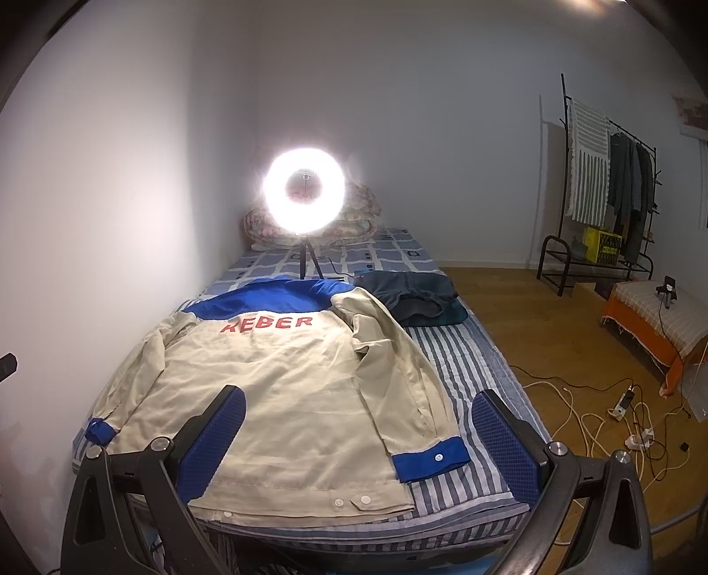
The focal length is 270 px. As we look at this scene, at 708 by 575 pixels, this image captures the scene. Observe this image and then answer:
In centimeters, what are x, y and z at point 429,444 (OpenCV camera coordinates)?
(12.0, 24.6, 36.8)

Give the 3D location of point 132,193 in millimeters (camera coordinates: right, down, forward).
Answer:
(-706, -314, 624)

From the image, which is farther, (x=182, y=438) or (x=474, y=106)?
(x=474, y=106)

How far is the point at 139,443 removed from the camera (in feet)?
1.264

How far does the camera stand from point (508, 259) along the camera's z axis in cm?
215.0

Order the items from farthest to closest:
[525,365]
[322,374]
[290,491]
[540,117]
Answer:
[540,117] > [525,365] > [322,374] > [290,491]

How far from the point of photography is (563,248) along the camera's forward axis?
1761mm

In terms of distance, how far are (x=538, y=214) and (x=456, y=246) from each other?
2.711 feet

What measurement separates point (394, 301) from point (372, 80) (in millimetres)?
1773

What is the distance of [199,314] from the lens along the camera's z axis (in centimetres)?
77.5

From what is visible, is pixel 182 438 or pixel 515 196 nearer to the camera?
pixel 182 438

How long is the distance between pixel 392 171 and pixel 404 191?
182 mm

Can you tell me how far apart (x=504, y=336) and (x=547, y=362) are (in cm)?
27.3

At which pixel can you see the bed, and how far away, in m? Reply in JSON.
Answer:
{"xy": [461, 355], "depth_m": 0.593}

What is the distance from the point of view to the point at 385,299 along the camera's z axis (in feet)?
2.378

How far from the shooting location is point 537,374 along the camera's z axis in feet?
3.269

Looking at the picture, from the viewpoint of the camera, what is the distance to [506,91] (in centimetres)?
154.6

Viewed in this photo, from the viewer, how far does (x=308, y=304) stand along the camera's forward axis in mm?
784
